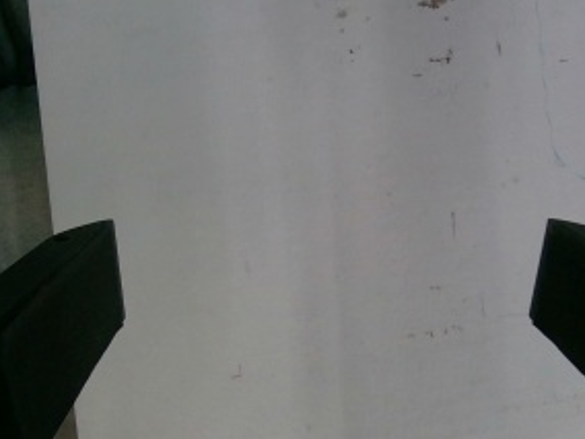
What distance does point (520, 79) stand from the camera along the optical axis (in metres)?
0.267

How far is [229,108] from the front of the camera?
0.865ft

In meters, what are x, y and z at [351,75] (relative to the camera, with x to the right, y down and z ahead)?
(0.035, -0.085, 0.264)

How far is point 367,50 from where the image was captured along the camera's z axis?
0.264 metres

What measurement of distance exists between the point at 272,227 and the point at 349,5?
13.9cm

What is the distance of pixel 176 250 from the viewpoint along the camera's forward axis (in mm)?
267

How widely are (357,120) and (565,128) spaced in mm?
125

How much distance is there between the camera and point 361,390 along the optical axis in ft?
0.900

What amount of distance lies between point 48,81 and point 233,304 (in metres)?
0.172

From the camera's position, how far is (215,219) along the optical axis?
0.267m

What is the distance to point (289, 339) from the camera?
27.2 centimetres

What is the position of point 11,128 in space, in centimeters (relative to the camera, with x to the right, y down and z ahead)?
(-23.8, -7.7, 37.2)

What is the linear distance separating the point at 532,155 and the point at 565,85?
1.81 inches

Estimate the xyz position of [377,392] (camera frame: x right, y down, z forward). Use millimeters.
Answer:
(52, 105, 274)

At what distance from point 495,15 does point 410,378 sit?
8.78 inches

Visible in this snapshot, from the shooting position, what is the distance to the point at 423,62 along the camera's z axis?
26.5cm

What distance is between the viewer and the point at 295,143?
0.266 meters

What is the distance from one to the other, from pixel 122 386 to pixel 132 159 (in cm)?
13.7
